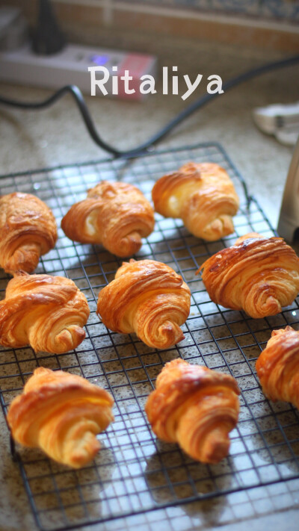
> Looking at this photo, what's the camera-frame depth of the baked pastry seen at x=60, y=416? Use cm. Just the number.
72.0
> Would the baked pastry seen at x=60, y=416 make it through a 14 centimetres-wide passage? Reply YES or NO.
YES
